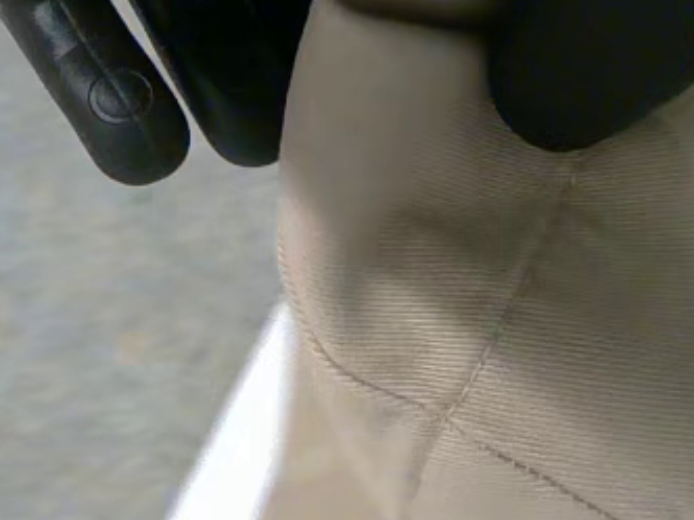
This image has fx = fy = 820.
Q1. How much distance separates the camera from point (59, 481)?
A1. about 47.0 cm

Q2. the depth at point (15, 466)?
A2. about 46.1 cm

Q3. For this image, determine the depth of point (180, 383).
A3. about 48.3 cm

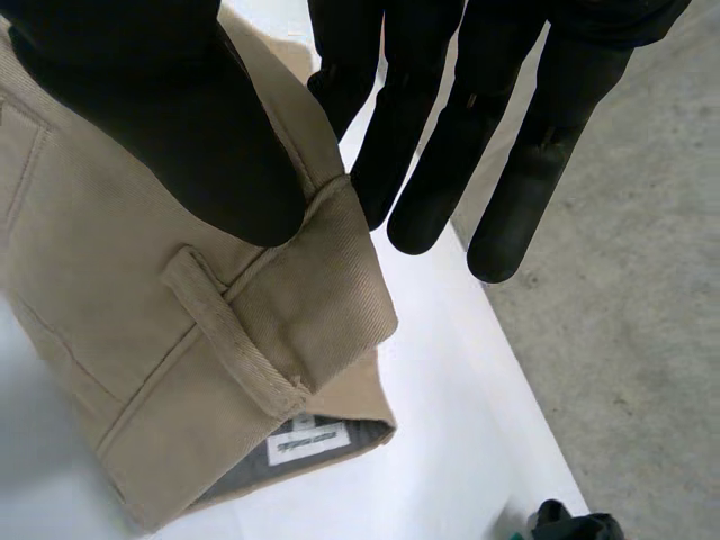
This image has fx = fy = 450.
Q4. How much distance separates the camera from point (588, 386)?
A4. about 63.3 cm

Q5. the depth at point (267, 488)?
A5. about 25.9 cm

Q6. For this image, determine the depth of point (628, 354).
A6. about 60.2 cm

